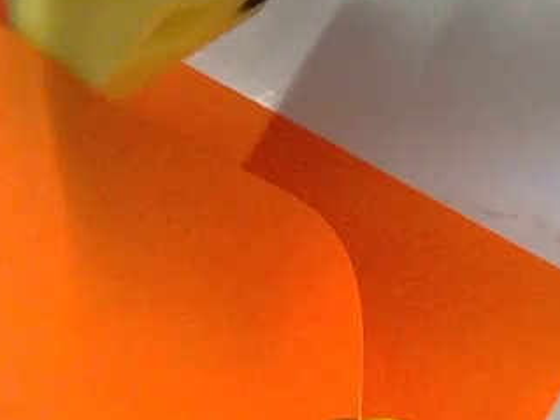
The distance from the camera to the spot at pixel (292, 266) is 13.9 centimetres.
The distance from the spot at pixel (67, 176) to the spot at pixel (504, 324) is 9.9 centimetres.
The range from the camera to the spot at pixel (504, 324) is 12.4 centimetres.
The depth at the spot at pixel (67, 176) is 15.9 centimetres.
